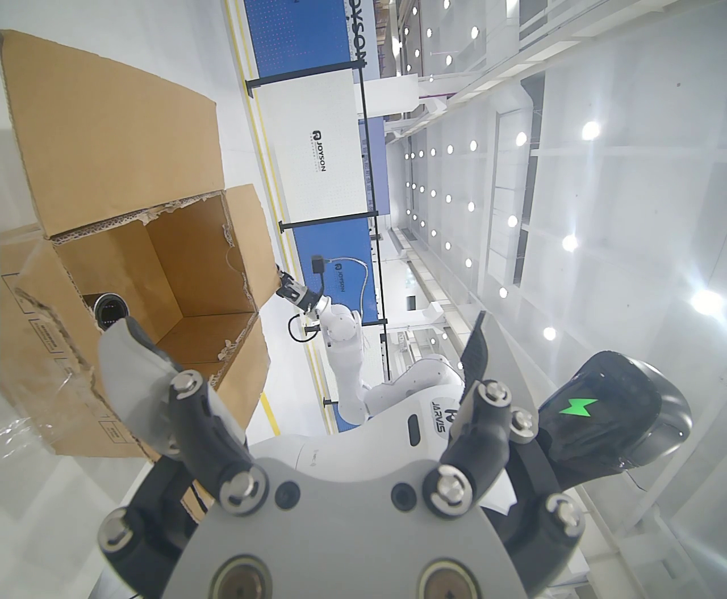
Operator: Of the spot at 393,308 and the cylinder located at 109,308, which sits deeper in the scene?
Robot: spot at 393,308
Operator: How far does the cylinder located at 109,308 sit from the spot at 326,376 (centimetres)?
Robot: 387
Operator: How far is the spot at 544,23 from where the picture was taken (centimetres)?
Robot: 373
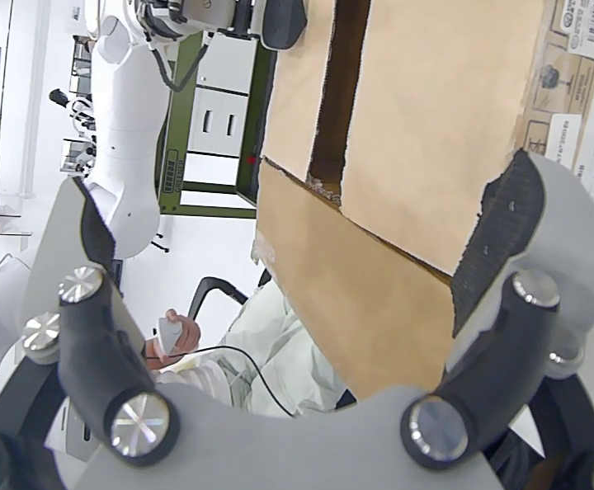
Operator: Of the spot at 306,222 and the spot at 426,51, which sits deeper in the scene?
Robot: spot at 306,222
Operator: How far does the box located at 451,24 sit from the spot at 548,101 (centimetres)?
Robot: 7
Operator: How far is the spot at 309,2 from where the picture was taken (centimetres)?
Robot: 34
